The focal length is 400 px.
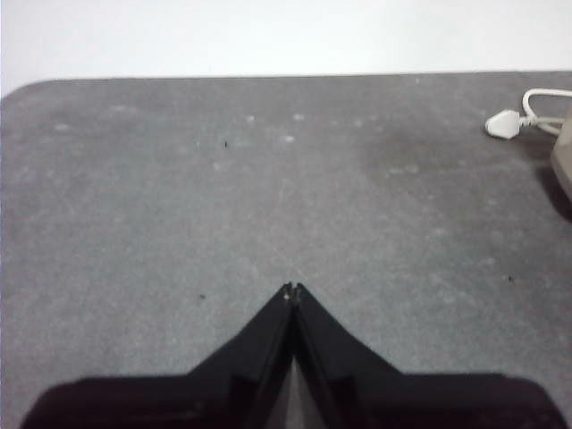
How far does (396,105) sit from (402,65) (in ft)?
0.568

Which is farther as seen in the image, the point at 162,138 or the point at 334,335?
the point at 162,138

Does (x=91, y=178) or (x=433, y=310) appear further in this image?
(x=91, y=178)

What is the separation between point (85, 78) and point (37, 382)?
599 mm

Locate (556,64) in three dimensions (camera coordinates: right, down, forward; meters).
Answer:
(0.479, -0.273, 0.738)

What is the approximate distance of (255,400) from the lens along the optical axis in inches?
2.85

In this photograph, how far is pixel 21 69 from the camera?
0.666 metres

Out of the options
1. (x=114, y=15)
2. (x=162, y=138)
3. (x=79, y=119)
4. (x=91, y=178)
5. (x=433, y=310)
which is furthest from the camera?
(x=114, y=15)

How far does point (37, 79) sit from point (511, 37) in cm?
80.6

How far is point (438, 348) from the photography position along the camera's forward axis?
0.799 ft

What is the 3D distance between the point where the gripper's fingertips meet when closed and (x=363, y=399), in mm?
71

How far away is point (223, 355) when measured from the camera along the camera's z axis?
3.41 inches

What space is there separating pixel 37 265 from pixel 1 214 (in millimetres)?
93

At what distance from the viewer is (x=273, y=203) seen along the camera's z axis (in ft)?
1.222

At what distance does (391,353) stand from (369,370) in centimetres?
17.5

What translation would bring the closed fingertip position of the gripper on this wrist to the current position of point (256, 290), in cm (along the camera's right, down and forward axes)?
(-2.6, 2.3, 15.7)

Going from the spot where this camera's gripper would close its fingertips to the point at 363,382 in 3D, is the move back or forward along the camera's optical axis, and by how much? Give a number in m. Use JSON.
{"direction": "back", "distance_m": 0.067}

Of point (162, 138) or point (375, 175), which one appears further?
point (162, 138)

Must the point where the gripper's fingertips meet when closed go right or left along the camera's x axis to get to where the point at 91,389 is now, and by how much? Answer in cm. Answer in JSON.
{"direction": "left", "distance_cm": 2.8}

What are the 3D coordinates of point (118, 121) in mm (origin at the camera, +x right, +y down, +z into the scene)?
(-227, -123, 532)

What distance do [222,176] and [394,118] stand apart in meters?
0.263

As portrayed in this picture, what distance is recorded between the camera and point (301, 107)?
57.9cm

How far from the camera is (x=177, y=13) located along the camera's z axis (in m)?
0.640

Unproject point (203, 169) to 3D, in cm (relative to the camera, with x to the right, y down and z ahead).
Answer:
(-9.4, -4.8, 42.6)

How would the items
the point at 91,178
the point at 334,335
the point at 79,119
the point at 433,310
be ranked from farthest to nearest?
the point at 79,119 > the point at 91,178 > the point at 433,310 > the point at 334,335

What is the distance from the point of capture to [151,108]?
0.571 m

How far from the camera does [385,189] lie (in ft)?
1.299
